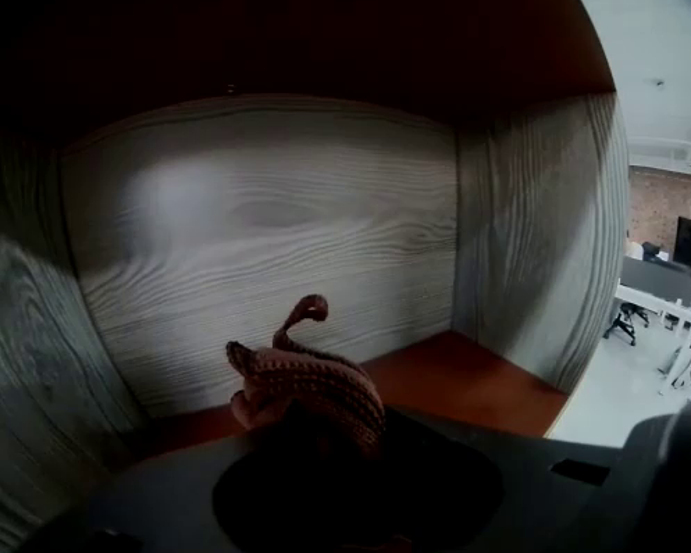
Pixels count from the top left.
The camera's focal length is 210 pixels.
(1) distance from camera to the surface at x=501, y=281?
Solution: 152 millimeters
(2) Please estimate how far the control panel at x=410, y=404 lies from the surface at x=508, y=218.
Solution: I'd need a view that shows the control panel, and this one doesn't.
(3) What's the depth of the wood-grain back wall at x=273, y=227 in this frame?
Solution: 130 millimeters
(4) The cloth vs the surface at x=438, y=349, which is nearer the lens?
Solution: the cloth
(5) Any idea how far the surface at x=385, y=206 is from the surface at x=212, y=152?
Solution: 121 millimeters
